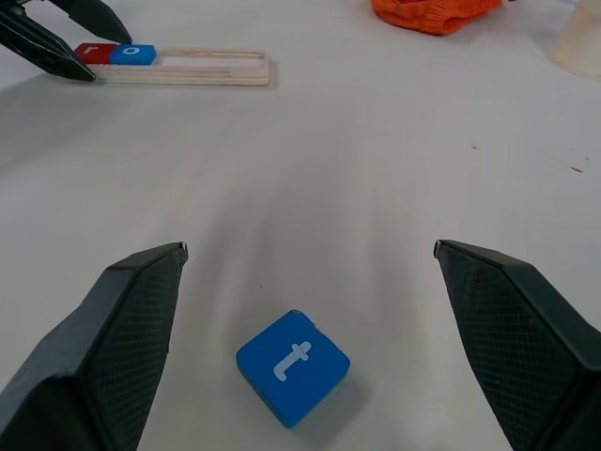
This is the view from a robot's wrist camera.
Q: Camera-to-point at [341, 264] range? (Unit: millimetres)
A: Estimated at 180 mm.
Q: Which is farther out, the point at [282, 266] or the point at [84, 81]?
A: the point at [84, 81]
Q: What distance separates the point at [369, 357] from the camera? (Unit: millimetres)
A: 146 mm from the camera.
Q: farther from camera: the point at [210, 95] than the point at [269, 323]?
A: Yes
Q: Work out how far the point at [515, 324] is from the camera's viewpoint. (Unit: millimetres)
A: It's 69 mm away.
